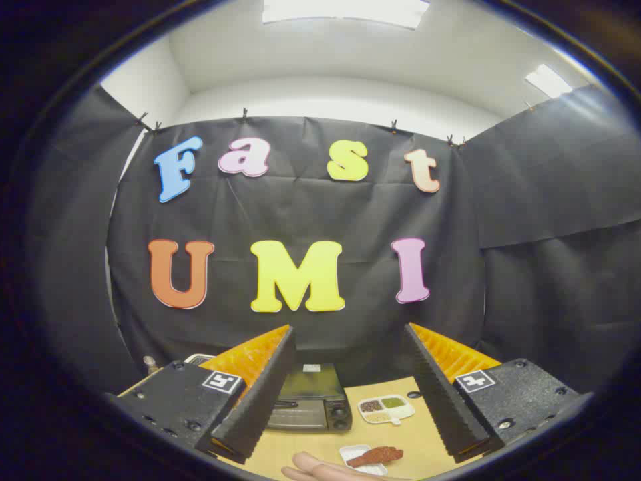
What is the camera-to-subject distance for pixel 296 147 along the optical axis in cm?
90.8

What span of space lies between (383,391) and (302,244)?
0.716 metres

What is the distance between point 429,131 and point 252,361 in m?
1.436

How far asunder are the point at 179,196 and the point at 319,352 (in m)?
0.939

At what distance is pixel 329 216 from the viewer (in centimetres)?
85.6

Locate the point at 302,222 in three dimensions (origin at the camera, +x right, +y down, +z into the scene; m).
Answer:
(-0.073, -0.082, 0.838)

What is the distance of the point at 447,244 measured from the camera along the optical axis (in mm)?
853

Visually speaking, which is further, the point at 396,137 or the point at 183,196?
the point at 396,137

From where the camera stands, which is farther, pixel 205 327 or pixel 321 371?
pixel 205 327

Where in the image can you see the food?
(376, 455)

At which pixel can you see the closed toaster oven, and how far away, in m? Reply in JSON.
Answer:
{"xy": [310, 400], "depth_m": 0.344}

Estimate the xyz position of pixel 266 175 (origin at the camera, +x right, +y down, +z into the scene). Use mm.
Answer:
(-238, -314, 857)

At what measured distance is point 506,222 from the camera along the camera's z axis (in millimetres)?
690

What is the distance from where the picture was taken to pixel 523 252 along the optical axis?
59.3 cm

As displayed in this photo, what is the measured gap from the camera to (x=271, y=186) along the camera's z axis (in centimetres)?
85.0

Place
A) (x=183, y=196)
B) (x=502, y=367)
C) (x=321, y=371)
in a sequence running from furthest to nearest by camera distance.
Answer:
(x=183, y=196)
(x=321, y=371)
(x=502, y=367)

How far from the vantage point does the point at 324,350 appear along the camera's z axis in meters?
0.712

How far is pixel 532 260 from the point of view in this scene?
21.32 inches

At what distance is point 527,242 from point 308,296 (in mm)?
944
